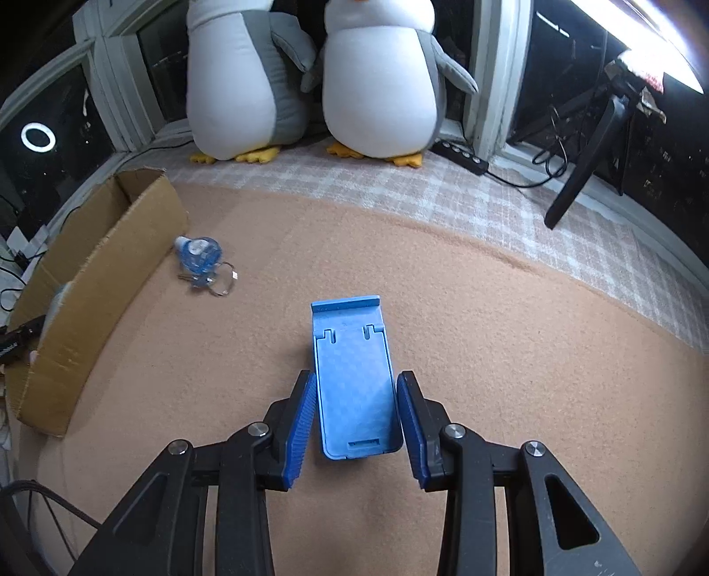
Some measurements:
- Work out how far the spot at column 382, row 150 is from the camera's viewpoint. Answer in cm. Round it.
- 24 cm
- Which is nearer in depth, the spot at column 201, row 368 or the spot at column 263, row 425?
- the spot at column 263, row 425
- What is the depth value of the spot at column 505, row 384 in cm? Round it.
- 14 cm
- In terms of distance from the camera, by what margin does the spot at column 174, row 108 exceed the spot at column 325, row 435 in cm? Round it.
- 28 cm
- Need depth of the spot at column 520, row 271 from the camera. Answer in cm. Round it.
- 18 cm
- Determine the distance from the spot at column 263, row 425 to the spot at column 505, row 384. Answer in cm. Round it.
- 13 cm
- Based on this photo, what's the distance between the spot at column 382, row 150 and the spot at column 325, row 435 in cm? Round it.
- 25 cm
